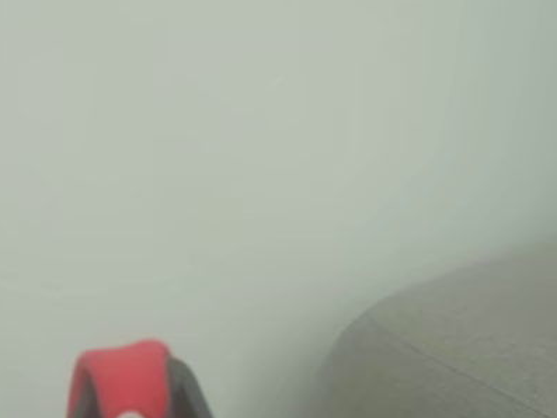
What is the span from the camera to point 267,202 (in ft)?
2.617

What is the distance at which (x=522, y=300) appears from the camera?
2.281 feet

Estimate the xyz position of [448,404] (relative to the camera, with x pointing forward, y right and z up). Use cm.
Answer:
(60.9, 14.9, -17.1)

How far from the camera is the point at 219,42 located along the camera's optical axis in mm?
702

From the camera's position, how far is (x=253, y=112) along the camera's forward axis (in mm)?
750

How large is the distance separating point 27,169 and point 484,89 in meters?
0.584

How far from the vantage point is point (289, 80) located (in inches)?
30.06

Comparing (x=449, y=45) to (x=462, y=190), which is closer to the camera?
(x=449, y=45)

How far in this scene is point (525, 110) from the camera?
3.277 ft

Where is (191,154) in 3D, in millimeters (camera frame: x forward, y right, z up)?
(721, -88, 55)

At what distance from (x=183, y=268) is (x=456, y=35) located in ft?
1.371

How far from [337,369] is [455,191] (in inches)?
13.82

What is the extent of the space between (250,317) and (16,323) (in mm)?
296

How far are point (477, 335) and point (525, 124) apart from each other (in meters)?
0.450

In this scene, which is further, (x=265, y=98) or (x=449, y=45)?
(x=449, y=45)

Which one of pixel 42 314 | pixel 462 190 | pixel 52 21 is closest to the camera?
pixel 52 21

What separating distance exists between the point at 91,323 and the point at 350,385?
0.913 feet

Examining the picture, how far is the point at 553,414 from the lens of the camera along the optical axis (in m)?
0.549

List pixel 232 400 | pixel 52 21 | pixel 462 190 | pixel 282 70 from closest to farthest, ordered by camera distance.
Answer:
pixel 52 21
pixel 282 70
pixel 232 400
pixel 462 190

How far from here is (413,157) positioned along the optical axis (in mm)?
908

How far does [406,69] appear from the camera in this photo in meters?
0.852

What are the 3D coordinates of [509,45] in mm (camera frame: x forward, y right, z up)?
(935, 278, 194)

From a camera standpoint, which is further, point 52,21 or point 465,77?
point 465,77
